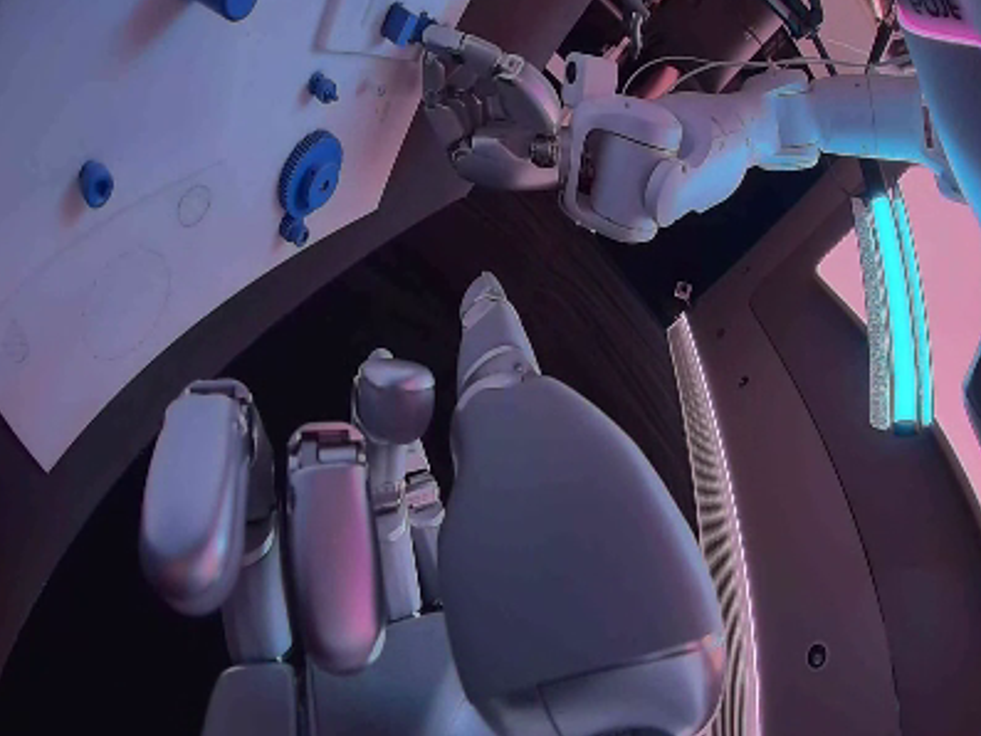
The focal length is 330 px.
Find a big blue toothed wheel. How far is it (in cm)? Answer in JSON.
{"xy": [310, 179], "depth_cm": 20.6}
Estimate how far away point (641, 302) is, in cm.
253.5
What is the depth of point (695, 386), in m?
2.187
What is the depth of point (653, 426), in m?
1.725
